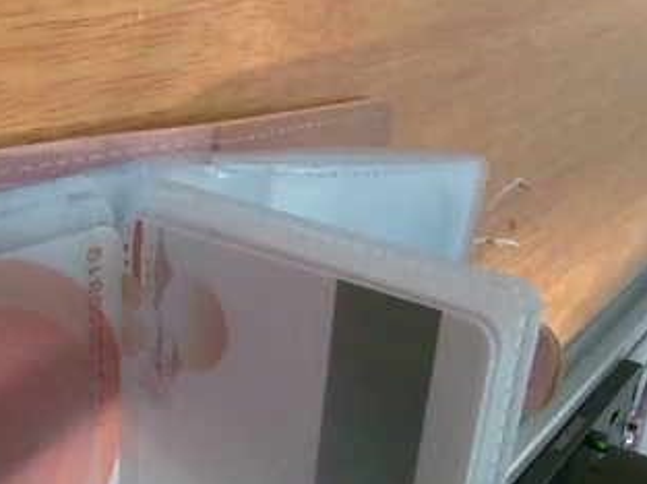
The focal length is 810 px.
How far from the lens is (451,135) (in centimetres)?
20.9

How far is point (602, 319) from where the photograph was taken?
1.306 ft

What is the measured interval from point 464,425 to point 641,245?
1.204ft

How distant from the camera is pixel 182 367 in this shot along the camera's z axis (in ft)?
0.347

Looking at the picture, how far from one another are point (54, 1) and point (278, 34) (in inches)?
1.88

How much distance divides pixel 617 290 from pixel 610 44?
0.152 m

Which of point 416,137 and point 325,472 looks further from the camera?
point 416,137

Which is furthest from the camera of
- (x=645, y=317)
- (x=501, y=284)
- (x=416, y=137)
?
(x=645, y=317)

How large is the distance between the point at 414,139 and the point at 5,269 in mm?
119

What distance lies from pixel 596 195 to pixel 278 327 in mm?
263

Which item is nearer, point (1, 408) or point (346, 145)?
point (1, 408)

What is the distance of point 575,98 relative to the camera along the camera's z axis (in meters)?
0.281

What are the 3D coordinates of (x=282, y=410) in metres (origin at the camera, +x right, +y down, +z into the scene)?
(-0.005, 0.021, 0.098)

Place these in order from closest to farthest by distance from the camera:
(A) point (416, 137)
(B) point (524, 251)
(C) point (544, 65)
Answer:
(A) point (416, 137) → (C) point (544, 65) → (B) point (524, 251)

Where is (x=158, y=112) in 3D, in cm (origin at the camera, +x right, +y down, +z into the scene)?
(-2.5, -1.9, 12.1)

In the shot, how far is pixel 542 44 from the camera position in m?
0.246

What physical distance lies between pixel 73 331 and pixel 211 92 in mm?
47

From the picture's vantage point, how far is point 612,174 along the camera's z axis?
34.6 centimetres

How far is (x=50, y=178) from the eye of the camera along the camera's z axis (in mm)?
102

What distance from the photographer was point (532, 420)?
1.159 ft

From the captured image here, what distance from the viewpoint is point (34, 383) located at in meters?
0.099

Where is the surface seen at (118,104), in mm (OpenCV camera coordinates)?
(-29, -19, 114)
